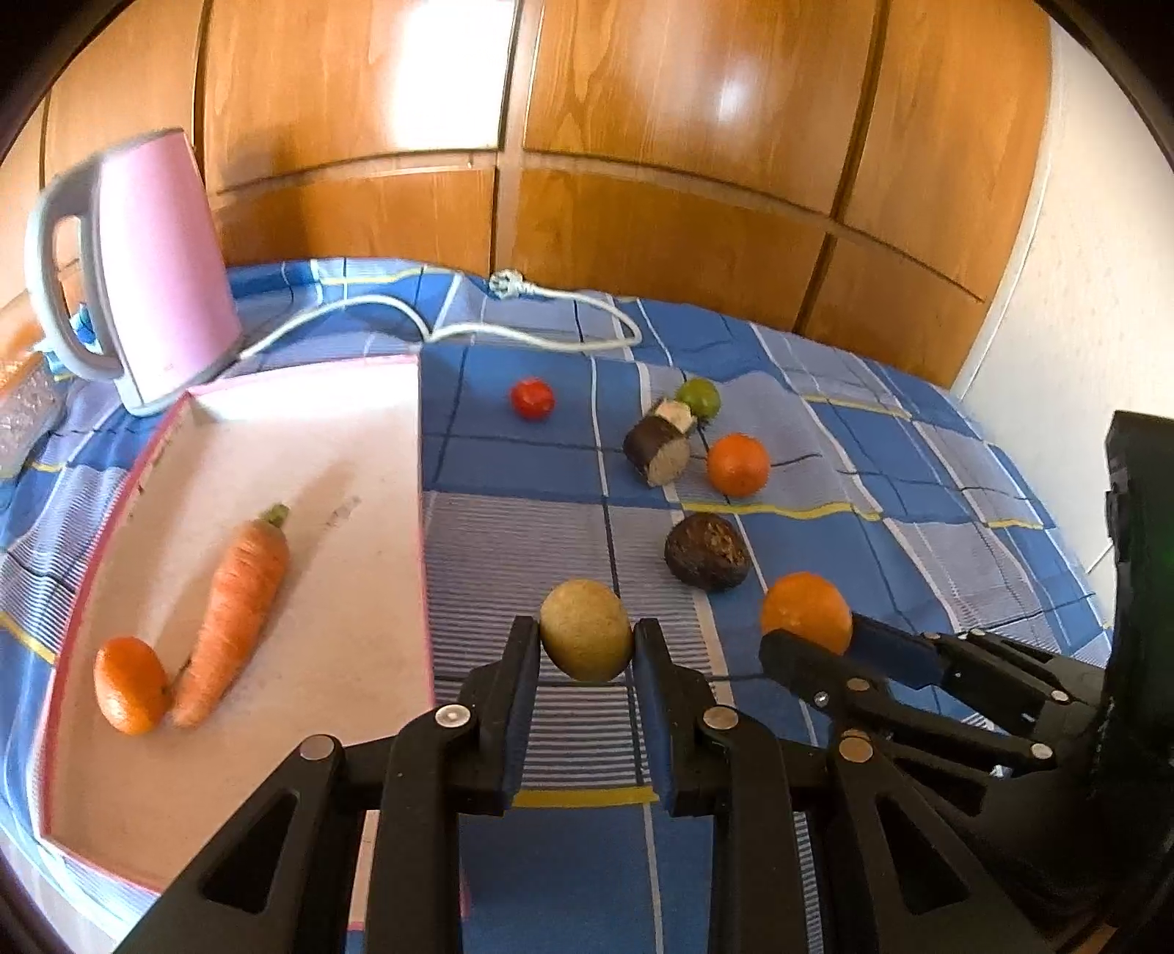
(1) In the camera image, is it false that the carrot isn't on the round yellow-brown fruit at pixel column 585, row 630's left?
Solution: yes
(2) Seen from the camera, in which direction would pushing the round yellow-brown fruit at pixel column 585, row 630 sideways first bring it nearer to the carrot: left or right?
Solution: left
